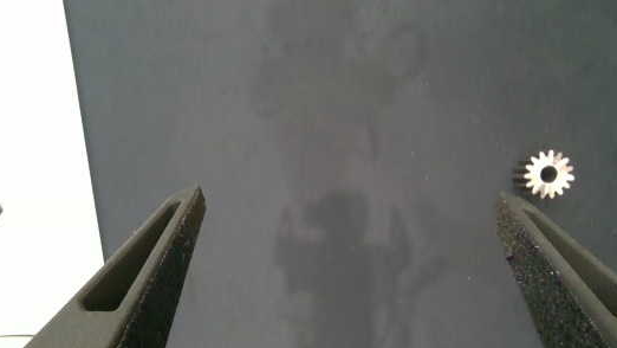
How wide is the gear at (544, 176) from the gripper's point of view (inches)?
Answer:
1.8 in
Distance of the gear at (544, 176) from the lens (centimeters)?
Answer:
34.6 cm
